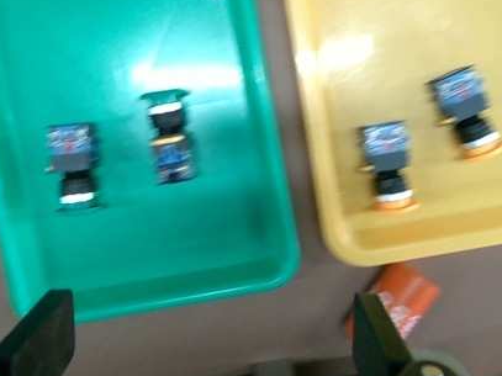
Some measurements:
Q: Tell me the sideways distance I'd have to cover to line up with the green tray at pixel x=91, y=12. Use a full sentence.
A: The TCP must translate sideways to align with the green tray at pixel x=91, y=12, by 12.6 centimeters to the left.
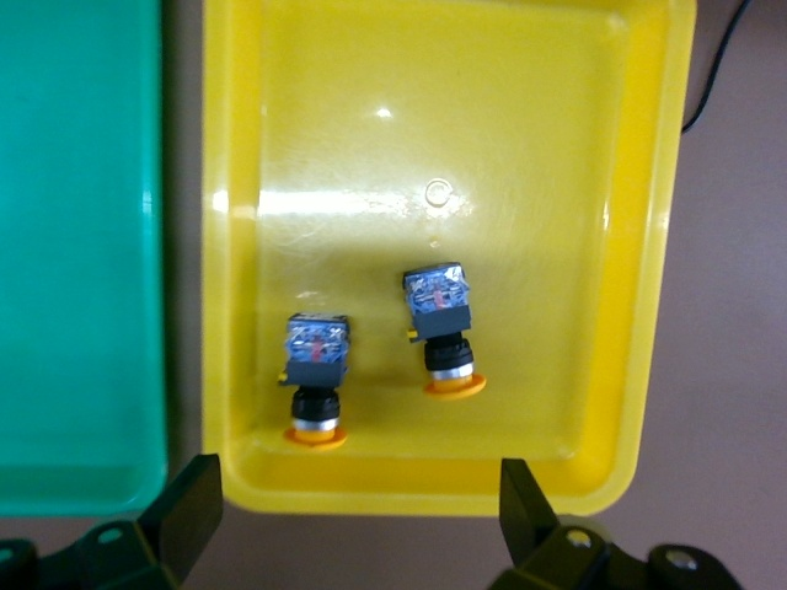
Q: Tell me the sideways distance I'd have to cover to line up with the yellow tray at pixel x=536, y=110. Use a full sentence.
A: The TCP must translate sideways to align with the yellow tray at pixel x=536, y=110, by 9.8 centimeters to the right.
